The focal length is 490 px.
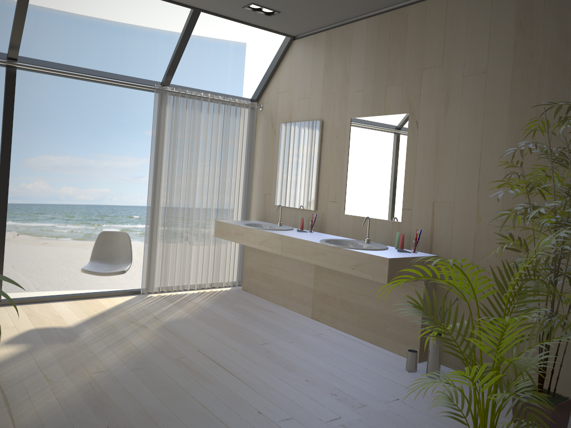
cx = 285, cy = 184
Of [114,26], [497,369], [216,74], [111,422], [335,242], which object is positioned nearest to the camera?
[497,369]

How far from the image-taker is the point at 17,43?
13.5 ft

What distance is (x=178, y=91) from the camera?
16.5 feet

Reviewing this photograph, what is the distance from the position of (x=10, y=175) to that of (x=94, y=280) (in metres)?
3.71

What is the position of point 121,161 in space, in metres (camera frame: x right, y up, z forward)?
(-4.85, 0.66, 14.57)

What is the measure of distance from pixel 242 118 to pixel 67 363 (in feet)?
10.3

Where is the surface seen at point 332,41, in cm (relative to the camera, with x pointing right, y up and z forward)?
(44, 136, 469)

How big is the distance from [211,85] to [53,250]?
6672 mm

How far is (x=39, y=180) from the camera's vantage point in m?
13.6

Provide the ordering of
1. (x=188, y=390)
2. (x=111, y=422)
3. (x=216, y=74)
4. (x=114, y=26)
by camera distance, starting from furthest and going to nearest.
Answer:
(x=216, y=74), (x=114, y=26), (x=188, y=390), (x=111, y=422)

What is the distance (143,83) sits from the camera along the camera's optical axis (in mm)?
4882

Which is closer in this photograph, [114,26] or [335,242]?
[335,242]

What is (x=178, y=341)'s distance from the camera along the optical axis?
3647 millimetres

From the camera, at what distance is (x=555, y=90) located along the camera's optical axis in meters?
3.01

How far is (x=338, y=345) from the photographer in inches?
151

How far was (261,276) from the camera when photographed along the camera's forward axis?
519 cm

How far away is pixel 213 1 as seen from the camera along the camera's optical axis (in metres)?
4.28

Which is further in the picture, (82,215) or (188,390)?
(82,215)

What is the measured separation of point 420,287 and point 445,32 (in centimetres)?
189

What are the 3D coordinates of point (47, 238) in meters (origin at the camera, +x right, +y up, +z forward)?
(-6.66, -1.52, 13.78)

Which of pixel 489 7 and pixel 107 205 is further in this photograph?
pixel 107 205

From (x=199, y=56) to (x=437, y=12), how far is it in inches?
490

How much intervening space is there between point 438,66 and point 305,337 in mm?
2348
